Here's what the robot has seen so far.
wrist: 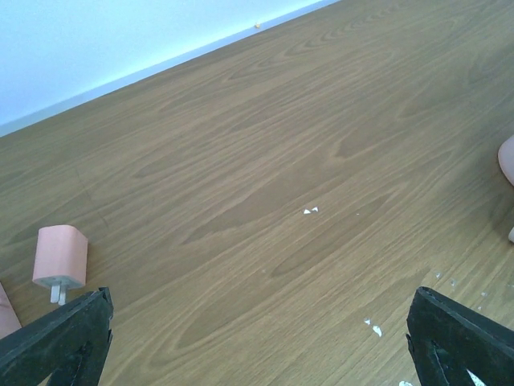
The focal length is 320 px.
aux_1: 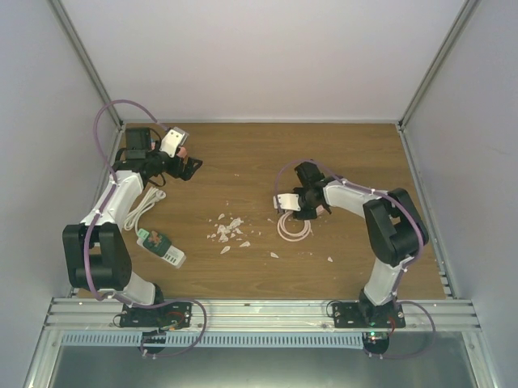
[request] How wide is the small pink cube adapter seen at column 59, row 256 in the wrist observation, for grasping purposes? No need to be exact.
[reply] around 4 centimetres
